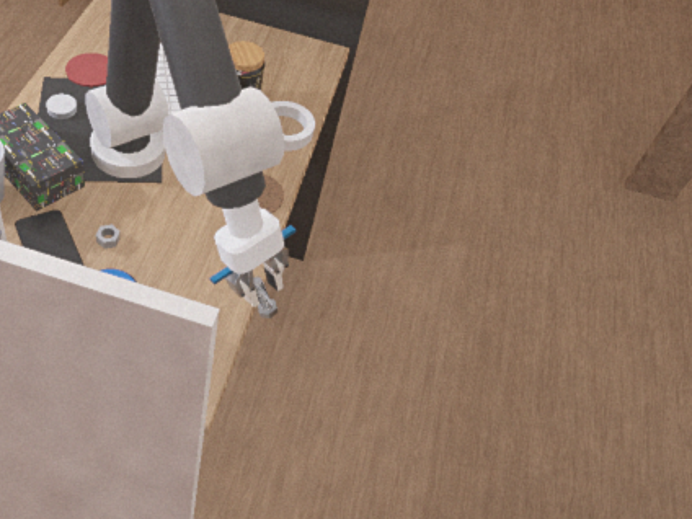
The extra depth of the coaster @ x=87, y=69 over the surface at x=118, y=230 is twenty-two centimetres.
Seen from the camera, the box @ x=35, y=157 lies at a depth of one hundred seventeen centimetres.
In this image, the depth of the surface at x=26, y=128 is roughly one hundred twenty centimetres.
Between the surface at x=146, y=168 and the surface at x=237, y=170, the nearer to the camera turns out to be the surface at x=237, y=170.
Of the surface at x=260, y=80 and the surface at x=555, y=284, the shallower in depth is the surface at x=260, y=80.
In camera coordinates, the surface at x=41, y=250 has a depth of one hundred thirteen centimetres.
